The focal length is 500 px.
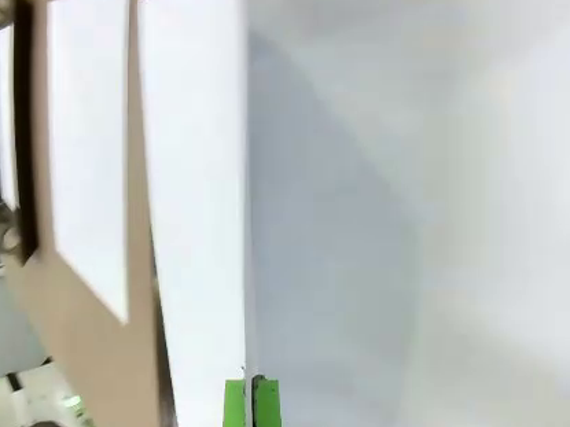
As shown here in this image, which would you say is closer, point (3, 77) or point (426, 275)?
point (426, 275)

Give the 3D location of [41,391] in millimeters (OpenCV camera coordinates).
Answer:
(-481, 348, 855)

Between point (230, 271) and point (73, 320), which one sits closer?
point (230, 271)

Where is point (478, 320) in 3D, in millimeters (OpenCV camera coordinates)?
(68, 36, 161)

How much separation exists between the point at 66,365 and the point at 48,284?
119 mm

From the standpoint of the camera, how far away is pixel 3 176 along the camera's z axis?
77.1cm

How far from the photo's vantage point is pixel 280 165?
0.229m

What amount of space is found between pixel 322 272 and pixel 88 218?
31.6 centimetres

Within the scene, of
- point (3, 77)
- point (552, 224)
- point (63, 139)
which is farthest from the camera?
point (3, 77)

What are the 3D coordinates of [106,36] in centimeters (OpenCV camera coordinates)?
(-14.4, -14.9, 37.3)

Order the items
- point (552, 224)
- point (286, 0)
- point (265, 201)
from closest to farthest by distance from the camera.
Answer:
point (552, 224)
point (286, 0)
point (265, 201)

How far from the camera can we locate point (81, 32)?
16.42 inches

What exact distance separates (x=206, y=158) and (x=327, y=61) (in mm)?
64

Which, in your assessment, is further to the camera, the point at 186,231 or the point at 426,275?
the point at 186,231

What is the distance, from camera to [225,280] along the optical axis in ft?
0.617

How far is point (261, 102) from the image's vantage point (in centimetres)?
23.3

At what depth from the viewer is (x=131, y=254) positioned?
38.7 centimetres

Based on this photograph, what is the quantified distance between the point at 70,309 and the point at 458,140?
53.4 centimetres

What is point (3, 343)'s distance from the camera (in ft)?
13.804

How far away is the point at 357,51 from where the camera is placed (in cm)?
18.5

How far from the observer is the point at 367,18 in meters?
0.180

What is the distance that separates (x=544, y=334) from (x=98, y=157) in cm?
37.9

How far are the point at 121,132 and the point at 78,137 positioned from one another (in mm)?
108
